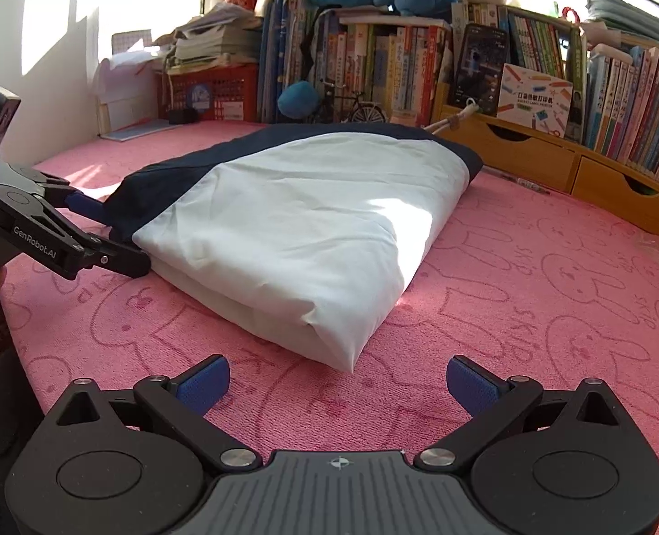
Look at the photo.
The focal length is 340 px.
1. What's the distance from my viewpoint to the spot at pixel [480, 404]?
9.5 centimetres
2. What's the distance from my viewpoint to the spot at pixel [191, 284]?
19.2 centimetres
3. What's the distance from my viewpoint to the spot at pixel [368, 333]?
15.4 centimetres
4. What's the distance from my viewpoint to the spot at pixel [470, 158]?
36.6 centimetres
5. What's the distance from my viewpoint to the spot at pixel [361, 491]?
4.7 centimetres
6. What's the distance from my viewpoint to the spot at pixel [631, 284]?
24.1 centimetres
